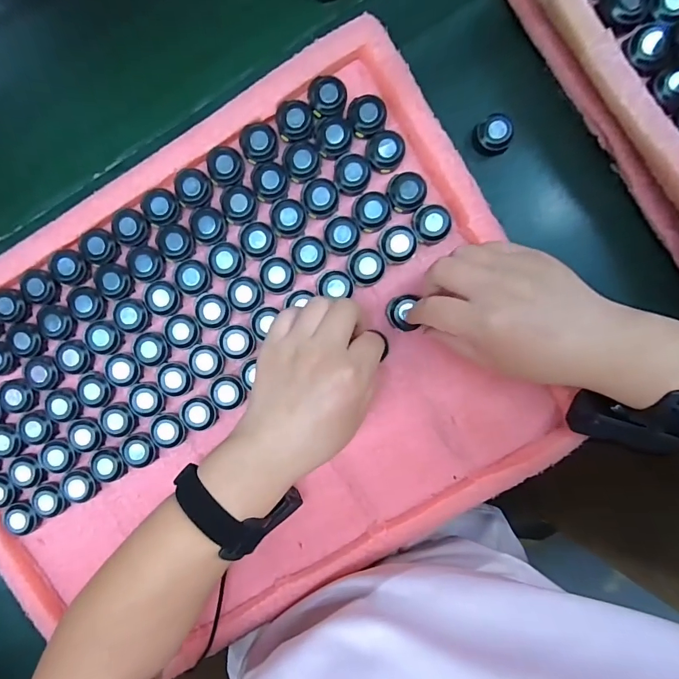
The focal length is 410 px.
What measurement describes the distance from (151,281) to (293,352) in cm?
14.8

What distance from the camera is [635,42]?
334 millimetres

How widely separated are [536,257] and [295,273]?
173 mm

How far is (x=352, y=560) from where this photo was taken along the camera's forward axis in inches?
12.96

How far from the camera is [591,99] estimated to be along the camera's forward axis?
353 millimetres

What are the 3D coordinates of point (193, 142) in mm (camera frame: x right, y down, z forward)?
(-119, -154, 330)

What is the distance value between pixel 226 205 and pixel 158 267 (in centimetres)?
7.5

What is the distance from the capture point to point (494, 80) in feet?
1.239

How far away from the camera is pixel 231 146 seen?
33.8 cm

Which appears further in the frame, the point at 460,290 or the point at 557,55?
the point at 557,55

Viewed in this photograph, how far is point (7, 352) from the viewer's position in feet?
1.047

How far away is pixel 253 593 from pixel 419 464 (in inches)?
7.27

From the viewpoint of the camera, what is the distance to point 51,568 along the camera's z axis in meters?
0.322

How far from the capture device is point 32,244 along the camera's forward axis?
320mm

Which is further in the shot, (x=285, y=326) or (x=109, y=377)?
(x=109, y=377)

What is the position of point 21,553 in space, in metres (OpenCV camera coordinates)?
(-0.282, 0.190, 0.313)

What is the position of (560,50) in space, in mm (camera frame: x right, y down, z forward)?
(164, -215, 353)

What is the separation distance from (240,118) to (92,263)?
0.167 meters

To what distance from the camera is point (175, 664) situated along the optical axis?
311 millimetres

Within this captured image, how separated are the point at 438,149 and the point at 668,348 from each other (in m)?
0.210

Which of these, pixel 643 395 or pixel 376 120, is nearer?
pixel 643 395
